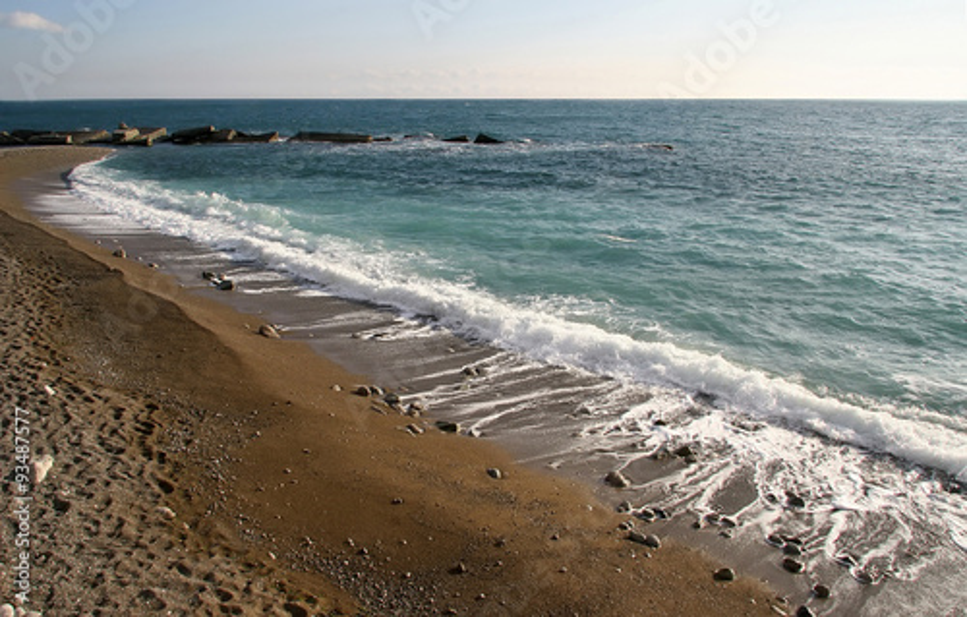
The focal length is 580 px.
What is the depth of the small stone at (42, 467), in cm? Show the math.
Endpoints: (50, 455), (34, 483)
Real span ≈ 28.8 cm
Span in the image = √((50 - 34)² + (483 - 455)²) = 32 px
Depth = focal length · real span / span in the image = 580 · 28.8 / 32 = 522.0 cm
